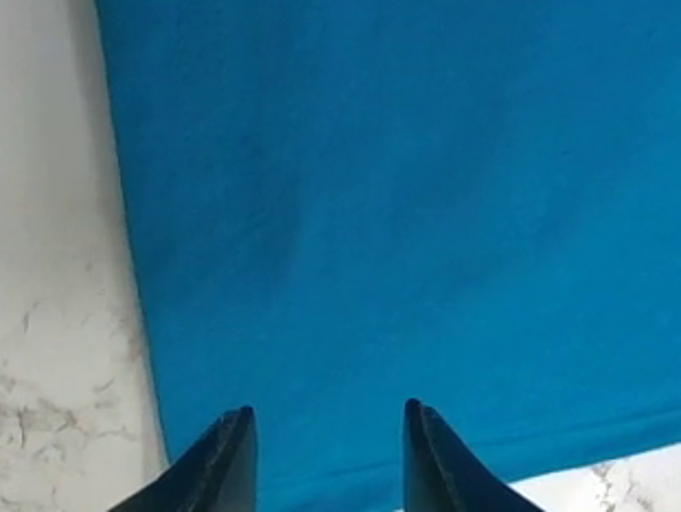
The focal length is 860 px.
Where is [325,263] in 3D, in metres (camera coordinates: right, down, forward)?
(-0.003, 0.002, 0.186)

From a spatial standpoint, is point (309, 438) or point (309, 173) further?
point (309, 438)

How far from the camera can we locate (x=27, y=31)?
14.6cm

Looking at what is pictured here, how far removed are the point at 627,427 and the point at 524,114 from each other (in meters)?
0.11

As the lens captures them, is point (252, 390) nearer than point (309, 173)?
No

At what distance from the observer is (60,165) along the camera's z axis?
0.519ft

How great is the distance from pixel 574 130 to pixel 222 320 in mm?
87

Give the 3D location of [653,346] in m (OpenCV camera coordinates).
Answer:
(0.085, 0.025, 0.232)

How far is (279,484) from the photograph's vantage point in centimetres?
21.3

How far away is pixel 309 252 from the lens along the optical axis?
183mm

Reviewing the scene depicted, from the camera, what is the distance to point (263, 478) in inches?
8.30

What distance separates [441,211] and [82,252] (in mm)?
76

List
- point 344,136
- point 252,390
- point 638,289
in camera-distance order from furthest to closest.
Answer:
point 638,289
point 252,390
point 344,136

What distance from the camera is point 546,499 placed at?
0.25 m

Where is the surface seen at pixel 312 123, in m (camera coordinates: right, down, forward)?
(-0.006, -0.025, 0.169)

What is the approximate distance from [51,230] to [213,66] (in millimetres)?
44

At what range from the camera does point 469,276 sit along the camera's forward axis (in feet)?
0.66

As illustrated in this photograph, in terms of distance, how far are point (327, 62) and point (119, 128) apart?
40mm

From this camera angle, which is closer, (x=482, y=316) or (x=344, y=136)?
(x=344, y=136)

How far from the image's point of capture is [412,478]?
0.13m

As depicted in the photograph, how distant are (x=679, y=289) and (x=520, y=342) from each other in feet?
0.15

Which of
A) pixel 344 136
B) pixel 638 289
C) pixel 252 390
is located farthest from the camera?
pixel 638 289

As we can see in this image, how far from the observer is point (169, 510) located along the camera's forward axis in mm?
96
